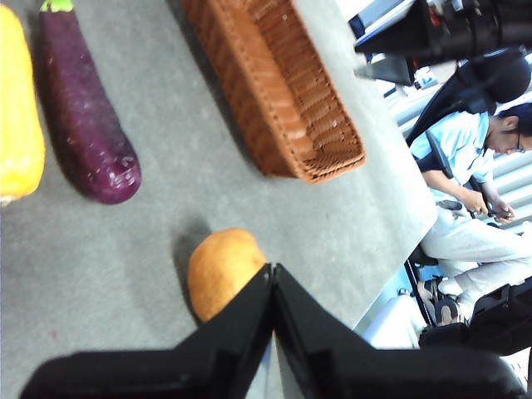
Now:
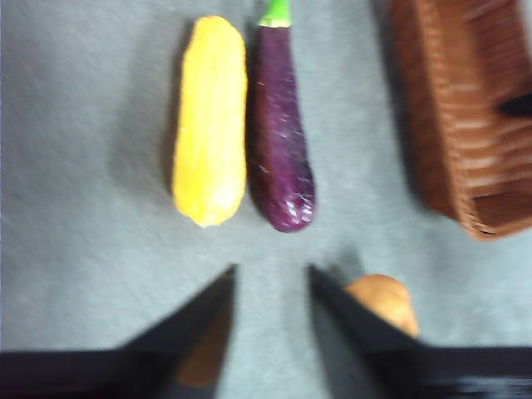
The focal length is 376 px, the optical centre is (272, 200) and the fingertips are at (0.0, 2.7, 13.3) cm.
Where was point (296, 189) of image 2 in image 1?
[112, 154]
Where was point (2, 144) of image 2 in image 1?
out of view
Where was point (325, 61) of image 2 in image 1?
[128, 52]
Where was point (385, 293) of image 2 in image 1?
[231, 239]
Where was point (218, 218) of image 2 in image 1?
[16, 187]
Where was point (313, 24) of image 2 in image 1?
[108, 19]
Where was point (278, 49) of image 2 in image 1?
[64, 30]
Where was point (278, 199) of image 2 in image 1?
[92, 167]
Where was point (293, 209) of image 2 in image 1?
[112, 174]
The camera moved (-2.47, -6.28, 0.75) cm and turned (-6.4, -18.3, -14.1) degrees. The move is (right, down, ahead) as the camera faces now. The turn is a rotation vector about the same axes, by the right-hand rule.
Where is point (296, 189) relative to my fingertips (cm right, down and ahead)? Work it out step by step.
Same point in image 1: (112, 154)
Lens distortion: small
Without the rotation = (112, 154) rotated by (6.4, 18.3, 14.1) degrees = (257, 94)
Disparity in y = 94 − 189 = -95 px
Pixels from centre = 94 − 200 = -106 px
Depth = (focal length × move down − pixels from centre × move ahead) ÷ disparity = (376 × (-6.28) − (-106) × 0.75) ÷ (-95) = (-2361.28 − (-79.5)) ÷ (-95) = -2281.78 ÷ (-95) = 24.0 cm
Right of the camera = (x − centre x) × depth ÷ focal length = (296 − 272) × 24.0 ÷ 376 = 1.5 cm
Down from the camera = (y − centre y) × depth ÷ focal length = (189 − 200) × 24.0 ÷ 376 = -0.7 cm
Offset = (right, down, depth) − fingertips = (1.5, -0.7, 24.0) − (0.0, 2.7, 13.3) = (1.5, -3.4, 10.7) cm
If I closed now, would that point be between the fingertips? no
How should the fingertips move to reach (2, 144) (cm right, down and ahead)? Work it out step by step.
Same point in image 1: out of view, so can't triangulate
Depth by eye ≈ 18.5 cm
Right of the camera = (x − centre x) × depth ÷ focal length = (2 − 272) × 18.5 ÷ 376 = -13.3 cm
Down from the camera = (y − centre y) × depth ÷ focal length = (144 − 200) × 18.5 ÷ 376 = -2.8 cm
Offset = (right, down, depth) − fingertips = (-13.3, -2.8, 18.5) − (0.0, 2.7, 13.3) = (-13.3, -5.5, 5.2) cm
If I closed now, would that point be between the fingertips? no
